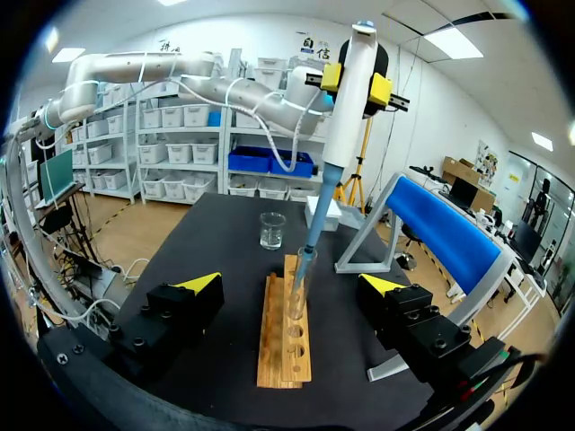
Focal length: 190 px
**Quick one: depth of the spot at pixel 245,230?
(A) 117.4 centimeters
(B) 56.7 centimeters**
B

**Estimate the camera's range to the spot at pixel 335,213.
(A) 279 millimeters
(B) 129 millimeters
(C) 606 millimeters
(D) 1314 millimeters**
C

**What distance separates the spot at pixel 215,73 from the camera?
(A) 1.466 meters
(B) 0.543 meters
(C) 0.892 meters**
A

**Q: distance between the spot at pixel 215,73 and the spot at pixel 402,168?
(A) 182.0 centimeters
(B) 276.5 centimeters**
B

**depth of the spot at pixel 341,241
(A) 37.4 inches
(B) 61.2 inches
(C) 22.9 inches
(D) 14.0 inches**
C

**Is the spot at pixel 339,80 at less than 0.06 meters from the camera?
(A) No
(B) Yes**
A

